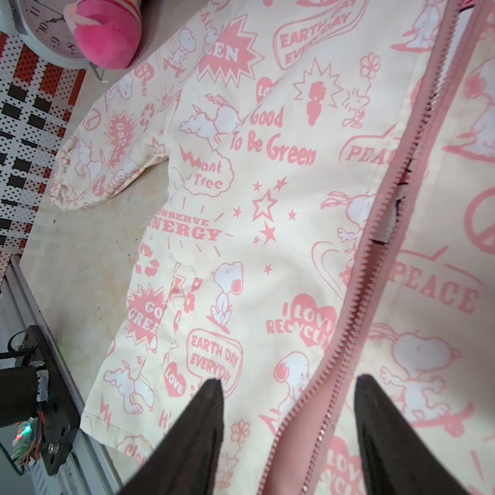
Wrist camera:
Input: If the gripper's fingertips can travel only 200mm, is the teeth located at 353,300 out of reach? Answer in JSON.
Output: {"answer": false}
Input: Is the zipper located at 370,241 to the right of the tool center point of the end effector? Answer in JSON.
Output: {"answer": true}
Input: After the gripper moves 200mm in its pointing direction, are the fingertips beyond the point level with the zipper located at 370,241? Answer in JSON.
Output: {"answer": true}
